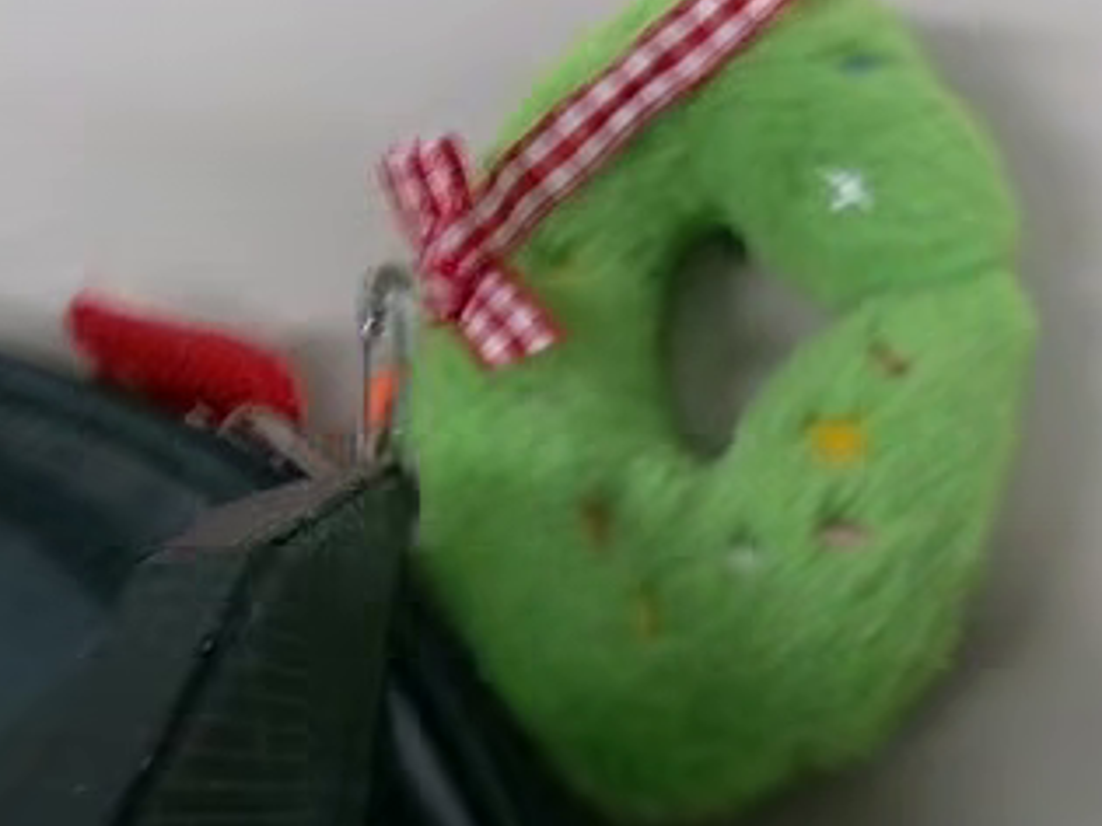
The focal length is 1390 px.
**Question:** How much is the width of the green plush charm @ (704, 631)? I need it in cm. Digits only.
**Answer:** 5.5

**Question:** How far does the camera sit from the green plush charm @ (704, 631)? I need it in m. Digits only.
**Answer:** 0.103

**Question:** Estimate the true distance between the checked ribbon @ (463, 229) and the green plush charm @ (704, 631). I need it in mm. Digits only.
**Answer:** 40

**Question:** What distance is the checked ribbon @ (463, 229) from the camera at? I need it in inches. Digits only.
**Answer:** 4.6

